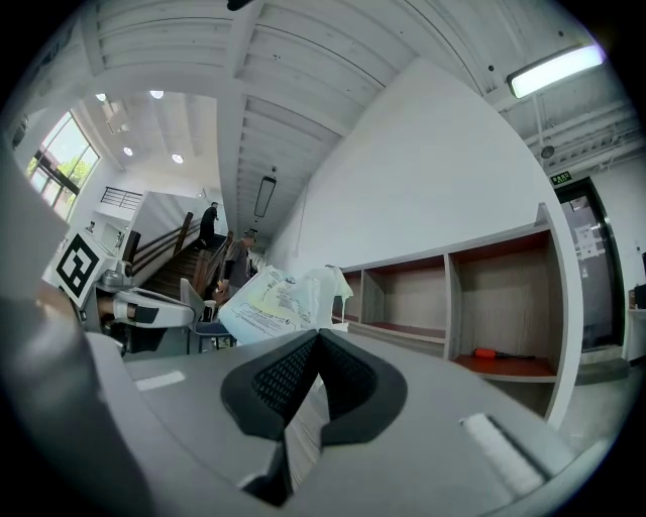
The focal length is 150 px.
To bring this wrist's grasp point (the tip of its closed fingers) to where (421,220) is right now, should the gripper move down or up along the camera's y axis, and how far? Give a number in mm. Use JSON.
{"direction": "up", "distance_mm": 195}

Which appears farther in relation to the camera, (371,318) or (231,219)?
(231,219)

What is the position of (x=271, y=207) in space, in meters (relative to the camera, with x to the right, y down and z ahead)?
(-1.115, -1.053, 3.082)

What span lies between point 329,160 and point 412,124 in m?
1.200

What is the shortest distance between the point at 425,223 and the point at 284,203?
281.9 cm

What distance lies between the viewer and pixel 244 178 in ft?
7.550

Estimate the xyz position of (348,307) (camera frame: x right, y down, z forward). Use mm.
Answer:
(138, 274, 795)

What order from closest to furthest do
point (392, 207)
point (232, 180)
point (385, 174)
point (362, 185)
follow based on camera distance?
point (392, 207) < point (385, 174) < point (362, 185) < point (232, 180)

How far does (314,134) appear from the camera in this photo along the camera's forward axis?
1.522 meters

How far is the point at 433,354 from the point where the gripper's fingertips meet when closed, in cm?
51.6

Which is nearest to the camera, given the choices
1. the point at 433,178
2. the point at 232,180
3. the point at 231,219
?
the point at 433,178

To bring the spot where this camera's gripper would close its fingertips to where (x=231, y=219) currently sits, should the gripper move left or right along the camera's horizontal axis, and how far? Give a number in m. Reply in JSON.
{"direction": "left", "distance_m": 2.350}

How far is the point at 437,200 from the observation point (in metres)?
0.479

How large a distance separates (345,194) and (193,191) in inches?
210.82

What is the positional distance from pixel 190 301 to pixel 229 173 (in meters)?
2.019

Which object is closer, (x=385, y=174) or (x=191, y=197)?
(x=385, y=174)

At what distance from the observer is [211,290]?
3201 mm

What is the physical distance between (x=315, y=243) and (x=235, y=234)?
13.279ft

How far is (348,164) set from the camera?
3.892ft

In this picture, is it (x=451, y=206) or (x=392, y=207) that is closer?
(x=451, y=206)

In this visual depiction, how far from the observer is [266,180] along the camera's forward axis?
1.842 metres

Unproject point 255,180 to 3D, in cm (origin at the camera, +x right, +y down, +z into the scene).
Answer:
(-115.4, -131.3, 233.5)

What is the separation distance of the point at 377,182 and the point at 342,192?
39.8 cm

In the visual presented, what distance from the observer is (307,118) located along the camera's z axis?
52.25 inches

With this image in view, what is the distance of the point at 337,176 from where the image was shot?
52.69 inches

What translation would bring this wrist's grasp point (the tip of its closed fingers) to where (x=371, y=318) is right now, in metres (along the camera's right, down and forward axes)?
(0.195, 0.186, 0.445)

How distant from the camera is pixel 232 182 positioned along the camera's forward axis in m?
2.272
